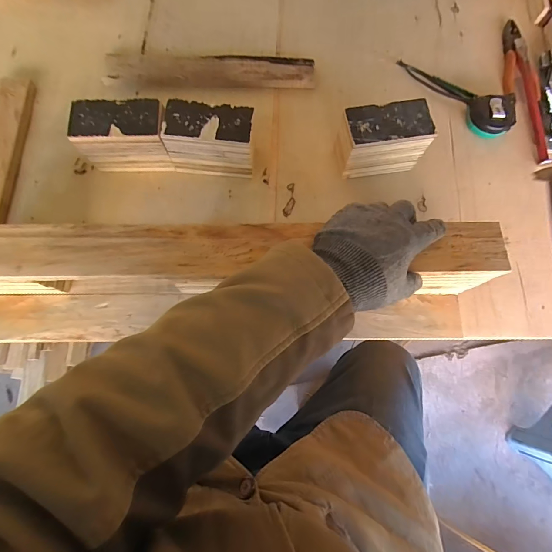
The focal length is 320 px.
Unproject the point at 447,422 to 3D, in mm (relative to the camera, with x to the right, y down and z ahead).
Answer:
(517, 439, 984)

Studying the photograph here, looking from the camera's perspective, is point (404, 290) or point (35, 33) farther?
point (35, 33)

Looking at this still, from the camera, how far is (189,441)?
208mm

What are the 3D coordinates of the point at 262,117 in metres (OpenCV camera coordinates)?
(-0.022, -0.262, 0.531)

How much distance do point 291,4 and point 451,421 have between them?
3.706ft

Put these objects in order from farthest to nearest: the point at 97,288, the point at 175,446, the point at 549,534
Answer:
the point at 549,534, the point at 97,288, the point at 175,446

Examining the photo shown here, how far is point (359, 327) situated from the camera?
0.440 metres

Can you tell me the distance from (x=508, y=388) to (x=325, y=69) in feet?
3.434

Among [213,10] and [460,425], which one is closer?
[213,10]

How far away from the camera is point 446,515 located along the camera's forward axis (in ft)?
3.112

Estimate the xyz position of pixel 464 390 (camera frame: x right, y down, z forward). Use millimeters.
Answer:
(580, 350, 1004)

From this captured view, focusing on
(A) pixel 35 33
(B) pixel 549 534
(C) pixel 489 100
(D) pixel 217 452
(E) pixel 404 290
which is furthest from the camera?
(B) pixel 549 534

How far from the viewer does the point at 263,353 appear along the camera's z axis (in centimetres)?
24.0

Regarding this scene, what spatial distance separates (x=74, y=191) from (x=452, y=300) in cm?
58.8

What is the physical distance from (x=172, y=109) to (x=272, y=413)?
2.797ft

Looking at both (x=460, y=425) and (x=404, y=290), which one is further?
(x=460, y=425)

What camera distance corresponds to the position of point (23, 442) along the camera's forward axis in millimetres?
180

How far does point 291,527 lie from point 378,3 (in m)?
0.785

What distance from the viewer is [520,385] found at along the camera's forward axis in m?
1.006

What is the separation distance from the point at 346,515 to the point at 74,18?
0.861 m

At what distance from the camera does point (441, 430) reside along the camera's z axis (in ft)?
3.232

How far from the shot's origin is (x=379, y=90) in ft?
1.779

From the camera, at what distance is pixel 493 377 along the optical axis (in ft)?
3.316
